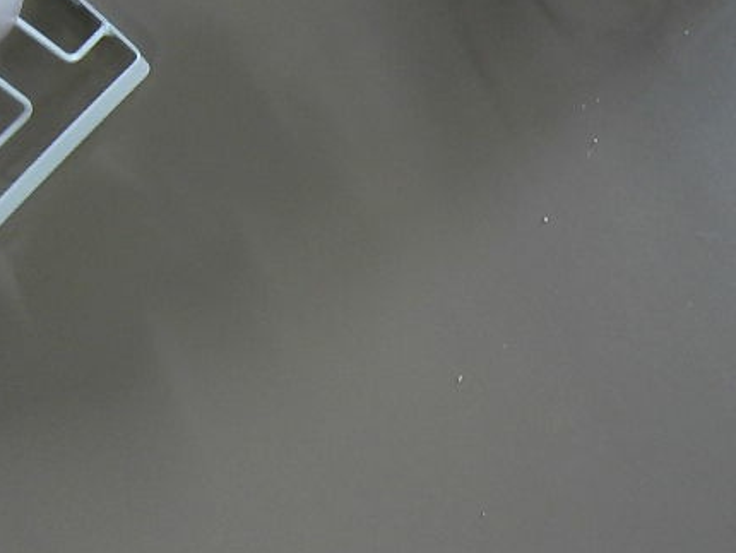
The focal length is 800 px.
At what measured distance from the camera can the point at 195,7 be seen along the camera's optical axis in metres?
0.437

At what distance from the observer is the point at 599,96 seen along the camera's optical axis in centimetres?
40.8

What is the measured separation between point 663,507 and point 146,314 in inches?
10.60

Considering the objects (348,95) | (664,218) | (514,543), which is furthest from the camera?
(348,95)

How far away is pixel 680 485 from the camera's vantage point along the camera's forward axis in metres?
0.366

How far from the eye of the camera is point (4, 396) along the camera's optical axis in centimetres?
40.4

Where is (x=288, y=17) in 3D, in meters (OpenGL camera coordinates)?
(-0.041, 0.136, -0.431)

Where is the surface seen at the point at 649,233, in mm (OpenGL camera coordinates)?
(141, 22, -392)

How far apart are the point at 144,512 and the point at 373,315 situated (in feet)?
0.475

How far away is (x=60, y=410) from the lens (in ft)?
1.314

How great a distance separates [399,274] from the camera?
399 mm

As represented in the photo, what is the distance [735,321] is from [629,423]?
7.4cm

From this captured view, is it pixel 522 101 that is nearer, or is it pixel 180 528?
pixel 180 528

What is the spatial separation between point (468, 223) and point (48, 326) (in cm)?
21.5

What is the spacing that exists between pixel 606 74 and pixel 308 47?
0.512ft

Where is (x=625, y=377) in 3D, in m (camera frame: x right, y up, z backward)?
(0.126, -0.049, -0.378)

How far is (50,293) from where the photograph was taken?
41.3cm

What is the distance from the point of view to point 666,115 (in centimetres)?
40.3

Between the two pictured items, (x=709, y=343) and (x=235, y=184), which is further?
(x=235, y=184)

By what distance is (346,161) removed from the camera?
413 mm

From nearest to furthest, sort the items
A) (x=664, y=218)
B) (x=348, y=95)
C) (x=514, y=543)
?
(x=514, y=543) < (x=664, y=218) < (x=348, y=95)

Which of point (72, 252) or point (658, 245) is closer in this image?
point (658, 245)

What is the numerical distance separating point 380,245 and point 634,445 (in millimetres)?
159
